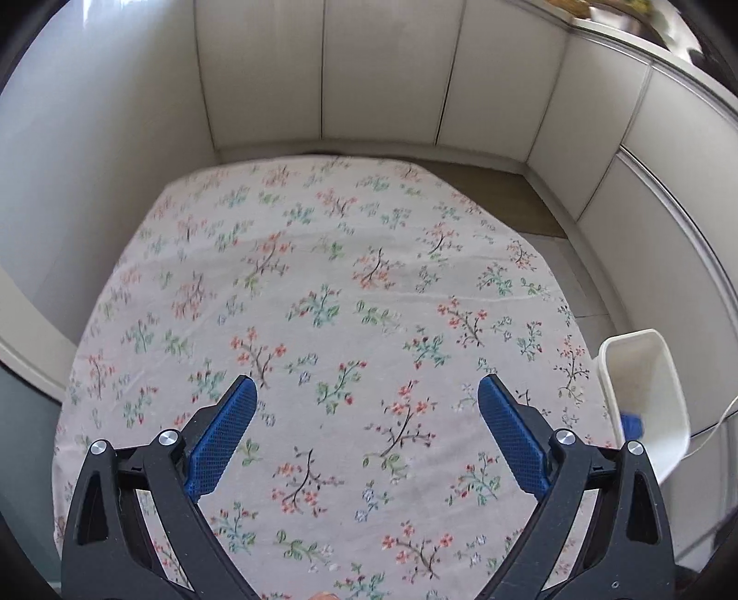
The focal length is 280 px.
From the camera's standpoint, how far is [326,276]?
0.29 m

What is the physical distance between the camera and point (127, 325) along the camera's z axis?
231mm

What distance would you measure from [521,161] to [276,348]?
114.7cm

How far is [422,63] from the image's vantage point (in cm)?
62.7

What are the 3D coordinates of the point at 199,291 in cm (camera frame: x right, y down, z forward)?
(-18.0, -1.1, 26.3)

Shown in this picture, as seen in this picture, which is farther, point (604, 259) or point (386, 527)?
point (604, 259)

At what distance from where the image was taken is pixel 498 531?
0.16 m

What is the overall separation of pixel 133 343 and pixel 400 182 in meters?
0.41

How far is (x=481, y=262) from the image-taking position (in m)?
0.31

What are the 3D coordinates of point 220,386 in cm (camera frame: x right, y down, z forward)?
(-12.9, 7.2, 21.4)

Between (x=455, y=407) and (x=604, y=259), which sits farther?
(x=604, y=259)

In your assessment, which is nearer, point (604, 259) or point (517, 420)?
point (517, 420)

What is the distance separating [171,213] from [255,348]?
0.907ft

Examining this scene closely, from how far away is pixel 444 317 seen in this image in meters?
0.27

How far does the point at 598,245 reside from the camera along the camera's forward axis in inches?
24.71

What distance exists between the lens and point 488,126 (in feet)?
2.66

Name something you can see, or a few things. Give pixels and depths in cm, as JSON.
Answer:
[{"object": "floral tablecloth", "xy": [323, 300], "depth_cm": 27.2}]

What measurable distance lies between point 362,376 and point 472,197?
0.81m
